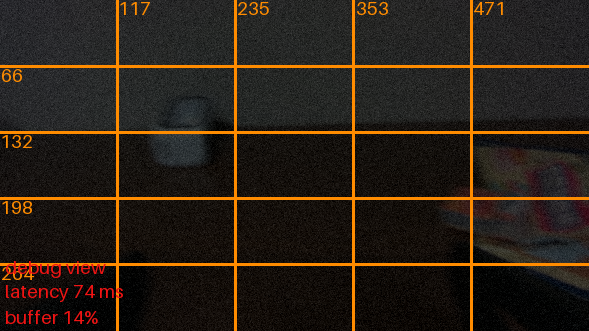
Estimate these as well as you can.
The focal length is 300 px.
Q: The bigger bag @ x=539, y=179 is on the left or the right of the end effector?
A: Right.
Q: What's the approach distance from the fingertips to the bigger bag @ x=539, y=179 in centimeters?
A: 22.0 cm.
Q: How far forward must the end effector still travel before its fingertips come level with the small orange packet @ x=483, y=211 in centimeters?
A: 19.3 cm.
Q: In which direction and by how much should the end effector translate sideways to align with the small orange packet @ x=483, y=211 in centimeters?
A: Right by 20.1 cm.
